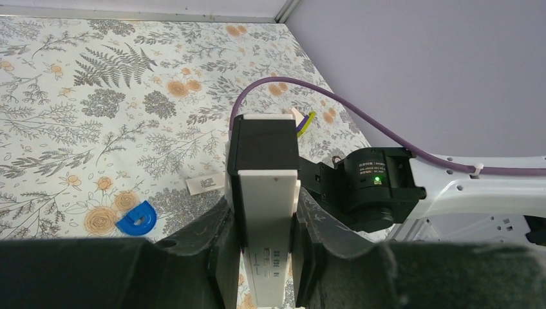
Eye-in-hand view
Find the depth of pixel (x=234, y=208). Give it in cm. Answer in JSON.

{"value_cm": 9.9}

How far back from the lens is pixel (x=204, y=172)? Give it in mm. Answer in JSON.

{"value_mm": 501}

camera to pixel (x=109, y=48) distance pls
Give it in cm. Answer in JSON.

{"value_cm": 51.3}

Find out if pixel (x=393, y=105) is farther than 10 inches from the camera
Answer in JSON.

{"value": true}

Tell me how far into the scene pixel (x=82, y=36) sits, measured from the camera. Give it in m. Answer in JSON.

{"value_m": 0.493}

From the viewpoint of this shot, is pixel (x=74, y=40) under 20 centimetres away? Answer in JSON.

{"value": false}

